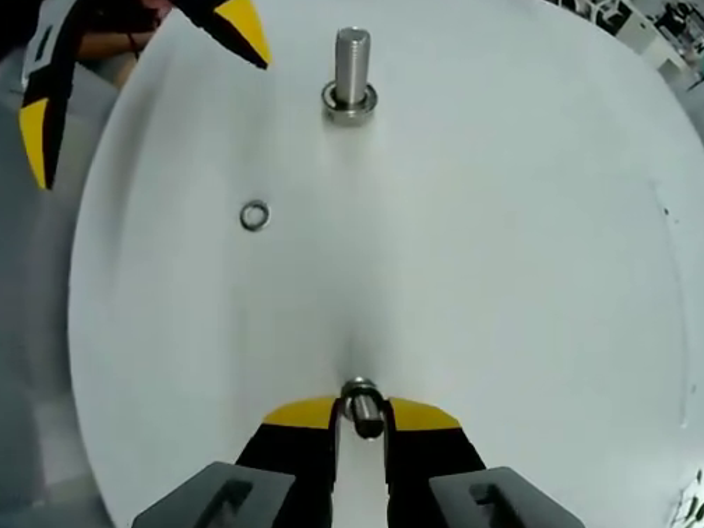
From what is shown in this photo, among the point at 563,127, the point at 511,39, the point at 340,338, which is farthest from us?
the point at 511,39

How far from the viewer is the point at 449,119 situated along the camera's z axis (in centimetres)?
19.1

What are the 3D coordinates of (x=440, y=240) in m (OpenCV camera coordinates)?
(0.051, -0.013, 0.166)

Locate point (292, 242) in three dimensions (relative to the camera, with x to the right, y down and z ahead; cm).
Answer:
(-3.3, -1.2, 16.2)

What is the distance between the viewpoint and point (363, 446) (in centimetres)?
13.5

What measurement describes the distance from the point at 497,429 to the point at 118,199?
11.87 inches

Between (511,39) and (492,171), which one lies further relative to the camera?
(511,39)

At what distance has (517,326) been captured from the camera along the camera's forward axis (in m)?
0.15

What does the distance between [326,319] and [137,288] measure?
124 millimetres

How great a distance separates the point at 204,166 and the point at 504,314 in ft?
0.70

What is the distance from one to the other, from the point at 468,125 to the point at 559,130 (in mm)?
102

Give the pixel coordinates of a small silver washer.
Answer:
(359, 390)

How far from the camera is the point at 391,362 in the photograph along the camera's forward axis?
0.15 meters

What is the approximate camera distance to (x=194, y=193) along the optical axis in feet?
0.56

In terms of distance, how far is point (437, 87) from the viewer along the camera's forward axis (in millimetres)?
200

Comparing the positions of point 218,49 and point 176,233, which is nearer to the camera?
point 176,233

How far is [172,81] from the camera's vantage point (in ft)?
0.66

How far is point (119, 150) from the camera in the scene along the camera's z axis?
0.18 m
